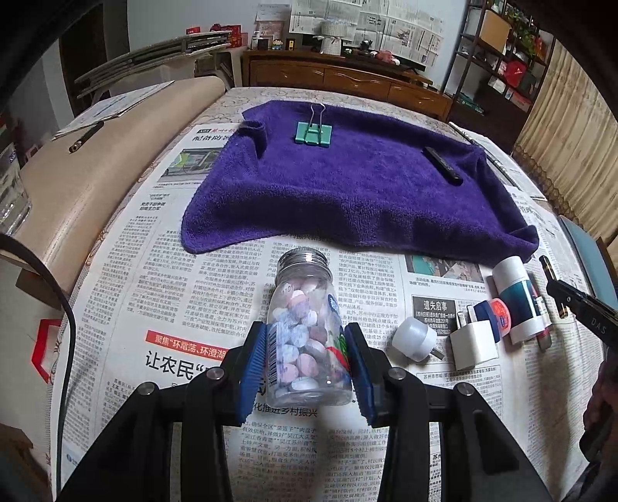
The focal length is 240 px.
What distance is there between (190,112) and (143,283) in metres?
0.31

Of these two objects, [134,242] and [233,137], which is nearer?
[134,242]

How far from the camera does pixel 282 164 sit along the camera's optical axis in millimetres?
228

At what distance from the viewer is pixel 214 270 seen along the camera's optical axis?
0.525ft

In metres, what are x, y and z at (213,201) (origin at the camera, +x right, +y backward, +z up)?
(-0.066, -0.158, 0.049)

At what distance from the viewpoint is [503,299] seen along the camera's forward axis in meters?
0.15

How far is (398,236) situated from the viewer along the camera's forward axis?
0.17 m

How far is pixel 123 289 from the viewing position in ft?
0.47

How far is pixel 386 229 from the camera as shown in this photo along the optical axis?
0.17 metres

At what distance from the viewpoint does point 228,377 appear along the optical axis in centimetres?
7.2

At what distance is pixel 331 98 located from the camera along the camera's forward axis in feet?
1.31

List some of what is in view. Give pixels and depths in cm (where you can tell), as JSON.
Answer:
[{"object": "green binder clip", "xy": [314, 133], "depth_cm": 25.0}, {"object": "beige cushion", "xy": [77, 193]}, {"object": "black lighter", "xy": [442, 165], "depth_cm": 25.7}, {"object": "white cap", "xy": [414, 339], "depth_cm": 12.5}, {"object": "white charger", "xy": [473, 343], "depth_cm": 12.0}, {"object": "purple towel", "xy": [348, 185], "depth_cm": 21.8}]

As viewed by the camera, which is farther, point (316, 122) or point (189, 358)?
point (316, 122)

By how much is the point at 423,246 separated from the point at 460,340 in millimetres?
80

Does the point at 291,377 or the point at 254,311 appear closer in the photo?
the point at 291,377

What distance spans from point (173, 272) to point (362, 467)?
180 mm

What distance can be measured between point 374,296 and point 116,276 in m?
0.20

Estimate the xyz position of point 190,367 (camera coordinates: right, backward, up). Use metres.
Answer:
(-0.069, -0.122, -0.059)
